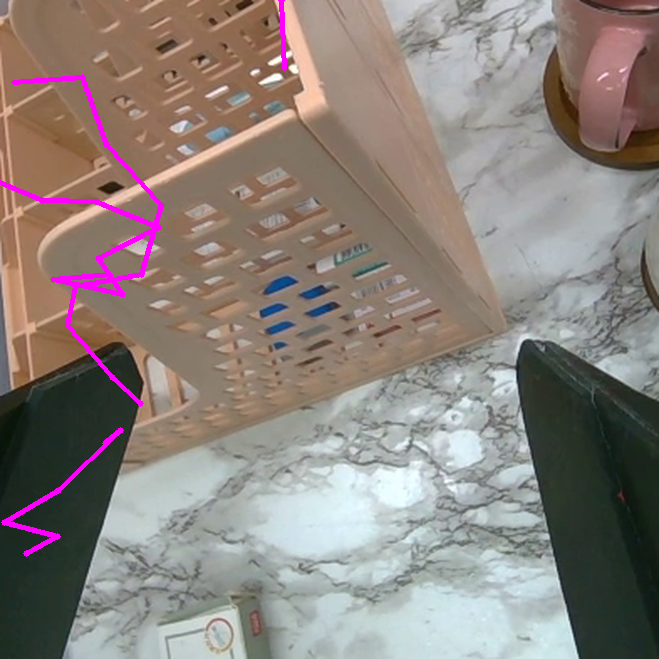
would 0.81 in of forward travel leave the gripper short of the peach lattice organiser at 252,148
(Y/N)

Y

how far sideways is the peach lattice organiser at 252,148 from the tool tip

left: 0.6 in

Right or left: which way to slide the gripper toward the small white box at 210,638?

left

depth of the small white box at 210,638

14.2 in

